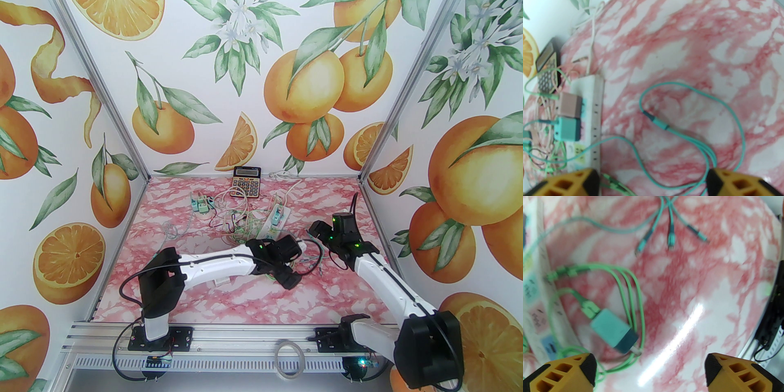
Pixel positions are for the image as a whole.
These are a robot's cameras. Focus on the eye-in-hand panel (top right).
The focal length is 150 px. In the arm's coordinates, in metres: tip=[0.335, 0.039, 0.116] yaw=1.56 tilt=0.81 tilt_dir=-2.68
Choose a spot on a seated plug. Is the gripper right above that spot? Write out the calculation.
Seated plug: at (566, 128)
Spot straight below the gripper: (692, 158)
Offset right in the image: about -0.185 m
Offset up in the image: about 0.039 m
Image right, in the arm's axes = (cos(yaw), sin(yaw)) = (cos(1.56), sin(1.56)) = (0.011, 1.000)
Image up, in the arm's axes = (-sin(yaw), cos(yaw)) = (-1.000, 0.011)
Move = offset right * image right + offset up * image up = -0.185 * (0.011, 1.000) + 0.039 * (-1.000, 0.011) = (-0.041, -0.185) m
Target = tip + move = (0.335, 0.039) + (-0.041, -0.185) = (0.294, -0.146) m
Length of the move = sqrt((-0.041)^2 + (-0.185)^2) = 0.189 m
Lined up (within 0.02 m)? 0.189 >= 0.02, so no
